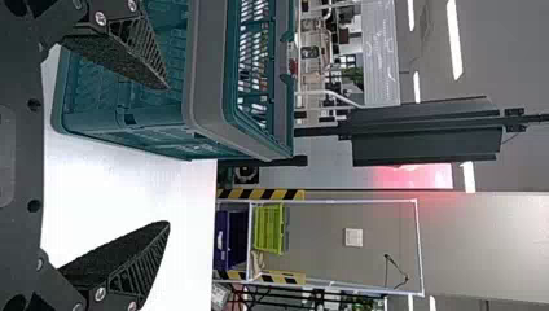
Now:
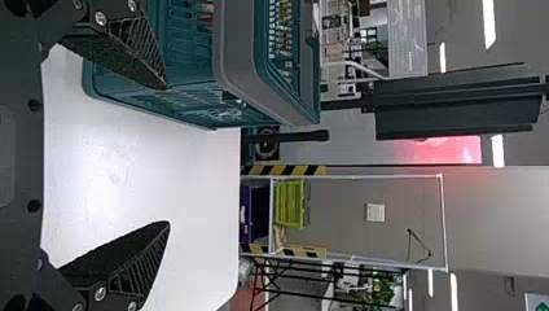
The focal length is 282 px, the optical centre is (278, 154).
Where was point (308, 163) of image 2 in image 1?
[288, 188]
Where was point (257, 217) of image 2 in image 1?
[235, 242]
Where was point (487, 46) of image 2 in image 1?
[455, 76]
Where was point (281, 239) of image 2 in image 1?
[259, 264]
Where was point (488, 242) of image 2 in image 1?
[462, 267]
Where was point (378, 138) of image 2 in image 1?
[355, 164]
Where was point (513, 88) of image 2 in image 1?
[476, 120]
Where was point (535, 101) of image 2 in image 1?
[496, 132]
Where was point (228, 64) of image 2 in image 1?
[198, 109]
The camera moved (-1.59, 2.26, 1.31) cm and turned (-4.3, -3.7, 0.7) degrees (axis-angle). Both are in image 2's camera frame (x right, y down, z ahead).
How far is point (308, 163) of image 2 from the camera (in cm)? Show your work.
Same point in image 1: (288, 188)
Lens distortion: small
Corrected for the turn = (288, 188) rotated by (4.3, 3.7, -0.7) degrees = (306, 167)
Disparity in y = 167 − 163 = 4 px, too small to triangulate
Depth by eye ≈ 232.4 cm
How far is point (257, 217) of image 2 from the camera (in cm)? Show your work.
Same point in image 1: (235, 242)
Lens distortion: small
Corrected for the turn = (235, 242) rotated by (4.3, 3.7, -0.7) degrees = (255, 219)
Disparity in x = 255 − 257 = -2 px, too small to triangulate
Depth by eye ≈ 204.3 cm
